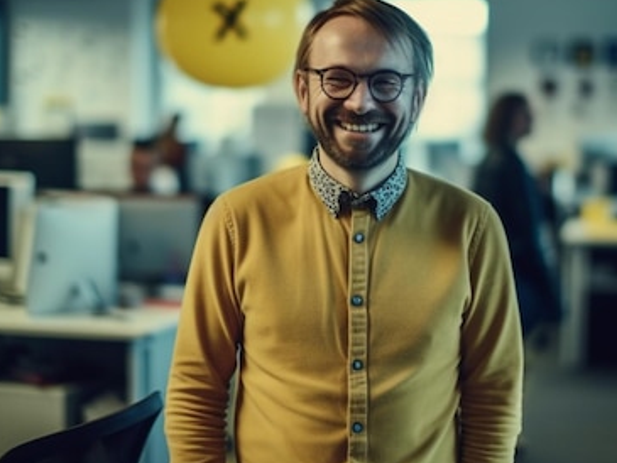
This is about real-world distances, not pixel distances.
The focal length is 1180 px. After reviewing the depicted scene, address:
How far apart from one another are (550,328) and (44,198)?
444 centimetres

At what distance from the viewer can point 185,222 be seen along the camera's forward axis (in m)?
4.71

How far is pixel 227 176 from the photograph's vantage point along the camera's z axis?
9.53 meters

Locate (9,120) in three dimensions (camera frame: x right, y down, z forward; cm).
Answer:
(-311, -115, 1243)

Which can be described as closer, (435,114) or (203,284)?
(203,284)

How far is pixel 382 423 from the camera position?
5.94 feet

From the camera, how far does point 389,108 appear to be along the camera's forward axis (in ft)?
5.73

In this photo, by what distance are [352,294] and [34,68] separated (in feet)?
42.4

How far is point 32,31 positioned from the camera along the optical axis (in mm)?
14160

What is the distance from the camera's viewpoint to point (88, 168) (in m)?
8.78

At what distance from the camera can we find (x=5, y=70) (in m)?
14.3

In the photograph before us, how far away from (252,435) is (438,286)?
375mm

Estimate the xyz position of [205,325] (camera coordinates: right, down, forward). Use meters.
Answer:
(-0.16, 0.15, 1.87)

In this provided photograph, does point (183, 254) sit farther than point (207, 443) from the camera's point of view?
Yes

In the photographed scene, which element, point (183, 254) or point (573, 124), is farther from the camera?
point (573, 124)

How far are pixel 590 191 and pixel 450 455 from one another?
808cm

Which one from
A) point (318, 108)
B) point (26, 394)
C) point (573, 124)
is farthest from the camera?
point (573, 124)

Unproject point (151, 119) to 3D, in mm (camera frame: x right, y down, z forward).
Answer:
(-1861, -1333, 14097)

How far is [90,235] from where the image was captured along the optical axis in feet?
14.3

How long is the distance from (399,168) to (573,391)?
4849 mm

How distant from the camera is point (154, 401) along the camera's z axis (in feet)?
7.11

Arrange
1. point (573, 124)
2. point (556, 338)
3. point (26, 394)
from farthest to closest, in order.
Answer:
point (573, 124)
point (556, 338)
point (26, 394)

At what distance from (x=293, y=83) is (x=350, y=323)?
1.26 feet
